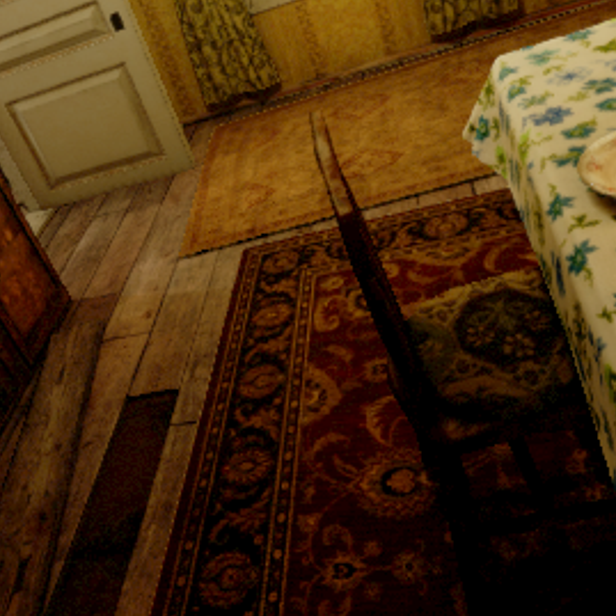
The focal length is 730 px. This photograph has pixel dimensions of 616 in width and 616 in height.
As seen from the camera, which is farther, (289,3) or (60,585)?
(289,3)

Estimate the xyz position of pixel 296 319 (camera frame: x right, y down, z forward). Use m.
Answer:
(-0.06, 0.04, 2.89)

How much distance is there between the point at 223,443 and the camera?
8.06ft

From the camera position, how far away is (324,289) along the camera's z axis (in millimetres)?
2999

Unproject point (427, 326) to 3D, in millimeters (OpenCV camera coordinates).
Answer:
(250, 38, 1692)

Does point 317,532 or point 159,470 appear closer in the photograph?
point 317,532

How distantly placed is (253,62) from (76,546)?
340 centimetres

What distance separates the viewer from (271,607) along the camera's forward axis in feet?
6.33

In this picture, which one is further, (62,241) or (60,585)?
(62,241)

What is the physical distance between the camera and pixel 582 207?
141 centimetres

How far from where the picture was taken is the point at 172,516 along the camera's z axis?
227 centimetres

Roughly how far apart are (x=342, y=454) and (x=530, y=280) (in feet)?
2.79

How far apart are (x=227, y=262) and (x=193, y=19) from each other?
2.01 meters

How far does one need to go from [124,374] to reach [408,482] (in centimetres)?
133

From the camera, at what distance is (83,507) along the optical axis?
2.41m

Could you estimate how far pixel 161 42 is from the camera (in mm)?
4775

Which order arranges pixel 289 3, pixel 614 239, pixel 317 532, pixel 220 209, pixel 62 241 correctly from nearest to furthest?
pixel 614 239, pixel 317 532, pixel 220 209, pixel 62 241, pixel 289 3

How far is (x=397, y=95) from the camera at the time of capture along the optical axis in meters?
4.36

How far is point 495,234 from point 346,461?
119 cm

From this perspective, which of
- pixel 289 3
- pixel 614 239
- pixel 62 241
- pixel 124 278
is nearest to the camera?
pixel 614 239

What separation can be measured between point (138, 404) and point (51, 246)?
1.81m

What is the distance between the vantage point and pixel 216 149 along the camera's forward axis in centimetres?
456

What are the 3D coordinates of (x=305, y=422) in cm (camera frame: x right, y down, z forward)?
(-3, 37, 243)
